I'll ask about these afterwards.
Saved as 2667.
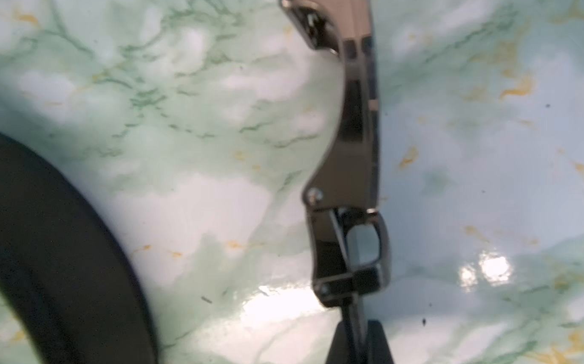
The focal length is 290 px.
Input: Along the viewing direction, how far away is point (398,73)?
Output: roughly 86mm
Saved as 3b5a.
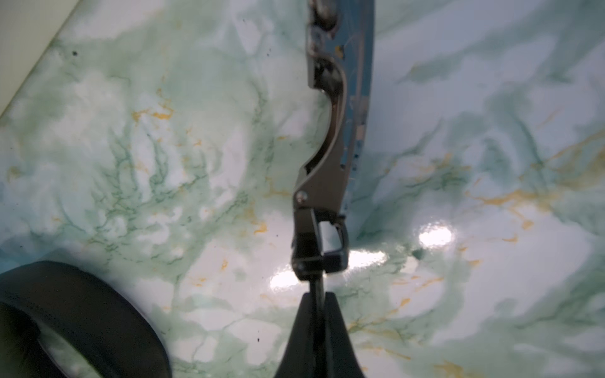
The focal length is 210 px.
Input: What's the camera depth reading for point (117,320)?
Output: roughly 151mm
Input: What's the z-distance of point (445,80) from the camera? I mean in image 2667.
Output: roughly 82mm
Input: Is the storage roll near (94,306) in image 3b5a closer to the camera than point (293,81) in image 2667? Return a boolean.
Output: false
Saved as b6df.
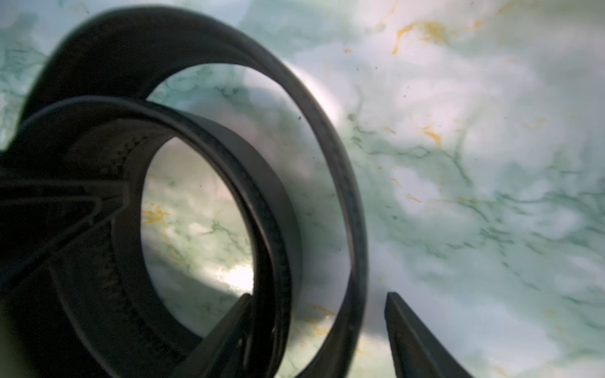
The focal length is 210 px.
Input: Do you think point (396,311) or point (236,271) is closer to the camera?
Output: point (396,311)
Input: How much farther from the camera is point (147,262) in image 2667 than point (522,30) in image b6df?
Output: 41mm
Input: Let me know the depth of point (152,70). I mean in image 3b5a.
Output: roughly 110mm
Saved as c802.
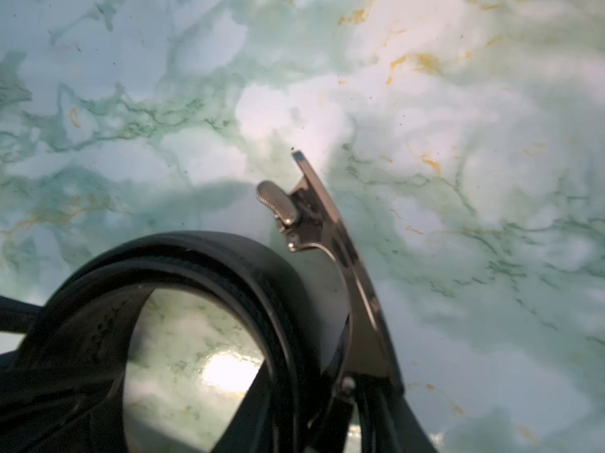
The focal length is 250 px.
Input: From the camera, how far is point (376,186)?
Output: roughly 110mm
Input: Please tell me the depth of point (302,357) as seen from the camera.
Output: roughly 85mm
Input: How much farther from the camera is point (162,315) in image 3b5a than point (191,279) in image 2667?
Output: 34mm
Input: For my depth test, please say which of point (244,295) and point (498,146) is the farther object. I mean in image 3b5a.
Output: point (244,295)
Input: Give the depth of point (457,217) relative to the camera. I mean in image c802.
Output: roughly 101mm
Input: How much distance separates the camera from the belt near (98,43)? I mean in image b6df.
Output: roughly 93mm
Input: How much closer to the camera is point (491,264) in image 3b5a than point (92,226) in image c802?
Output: 41mm
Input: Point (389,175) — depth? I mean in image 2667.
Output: roughly 93mm
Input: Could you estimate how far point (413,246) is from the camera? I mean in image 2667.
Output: roughly 95mm
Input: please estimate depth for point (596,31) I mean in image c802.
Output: roughly 94mm
